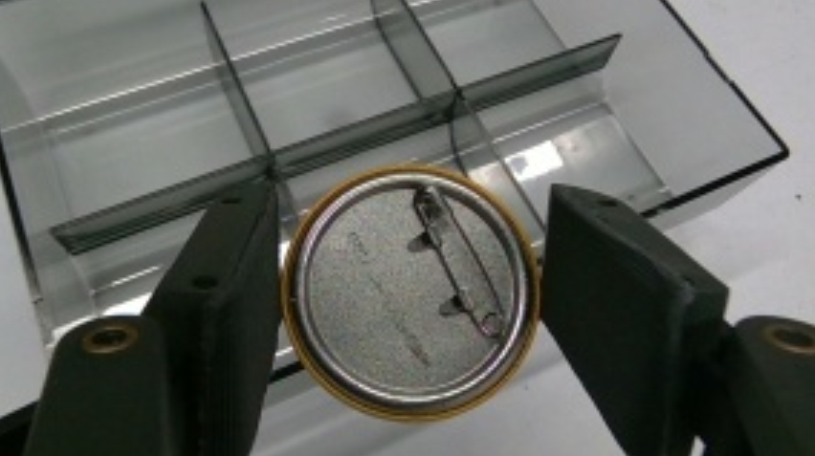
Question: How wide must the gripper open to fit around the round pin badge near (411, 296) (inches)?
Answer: 1.6 inches.

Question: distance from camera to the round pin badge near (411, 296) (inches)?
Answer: 3.9 inches.

